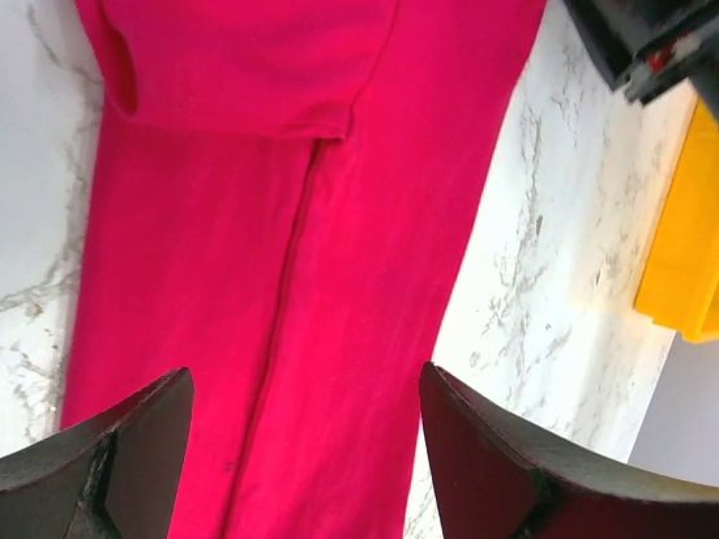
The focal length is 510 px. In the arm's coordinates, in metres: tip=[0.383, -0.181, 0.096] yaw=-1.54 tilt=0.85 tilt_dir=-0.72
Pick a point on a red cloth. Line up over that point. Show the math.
Red cloth: at (296, 146)
Spot straight below the gripper: (185, 315)
Error right in the picture ≈ 0.054 m
Error up in the picture ≈ 0.065 m
Picture right, in the arm's axes = (cos(yaw), sin(yaw)) = (cos(-1.54), sin(-1.54)) = (0.031, -1.000)
Picture up, in the arm's axes = (-sin(yaw), cos(yaw)) = (1.000, 0.031)
Move = error right · picture right + error up · picture up = 0.054 · (0.031, -1.000) + 0.065 · (1.000, 0.031) = (0.067, -0.052) m
Target = tip + move = (0.383, -0.181) + (0.067, -0.052) = (0.450, -0.233) m
Distance to move = √(0.067² + (-0.052)²) = 0.085 m
Lined up before the move (within 0.02 m)? 0.085 ≥ 0.02, so no
